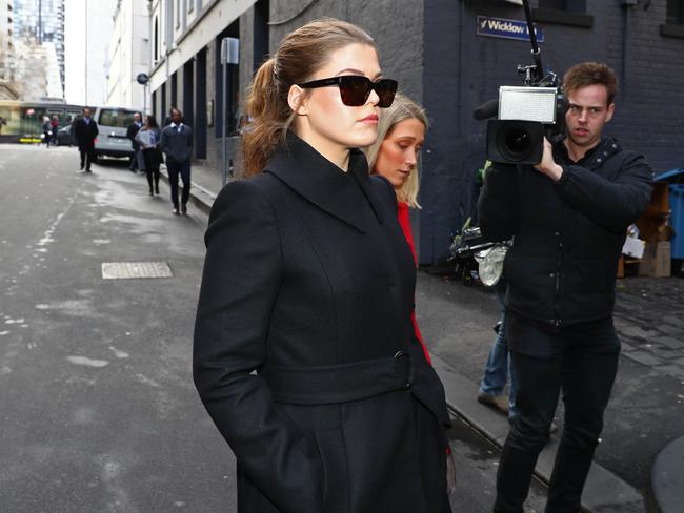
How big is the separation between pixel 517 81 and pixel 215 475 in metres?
7.28

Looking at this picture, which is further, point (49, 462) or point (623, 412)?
point (623, 412)

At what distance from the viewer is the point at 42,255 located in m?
9.85

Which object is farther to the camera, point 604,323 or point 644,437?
point 644,437

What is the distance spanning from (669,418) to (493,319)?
2455 mm

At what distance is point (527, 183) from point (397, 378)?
58.8 inches

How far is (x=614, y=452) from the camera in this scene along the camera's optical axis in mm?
4238

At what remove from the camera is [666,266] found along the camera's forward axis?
9.45 meters

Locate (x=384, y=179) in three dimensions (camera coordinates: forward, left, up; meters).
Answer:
(2.25, -0.13, 0.23)

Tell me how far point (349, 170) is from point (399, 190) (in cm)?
114

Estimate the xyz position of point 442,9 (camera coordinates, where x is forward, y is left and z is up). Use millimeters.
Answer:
(9023, -1213, 2979)

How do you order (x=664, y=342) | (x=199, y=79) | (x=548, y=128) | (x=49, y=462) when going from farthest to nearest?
(x=199, y=79), (x=664, y=342), (x=49, y=462), (x=548, y=128)

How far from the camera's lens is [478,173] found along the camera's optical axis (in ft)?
30.3

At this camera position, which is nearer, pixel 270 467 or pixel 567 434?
pixel 270 467

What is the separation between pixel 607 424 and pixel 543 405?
1901 mm

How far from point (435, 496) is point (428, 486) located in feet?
0.12

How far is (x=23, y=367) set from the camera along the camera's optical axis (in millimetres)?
5512

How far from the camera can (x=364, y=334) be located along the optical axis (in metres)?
1.77

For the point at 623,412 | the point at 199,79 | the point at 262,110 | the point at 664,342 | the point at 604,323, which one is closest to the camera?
the point at 262,110

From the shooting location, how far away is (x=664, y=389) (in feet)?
17.4

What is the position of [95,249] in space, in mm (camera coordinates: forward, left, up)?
(10500, 3467, 96)

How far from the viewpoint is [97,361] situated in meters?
5.72

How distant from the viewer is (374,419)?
1.76m
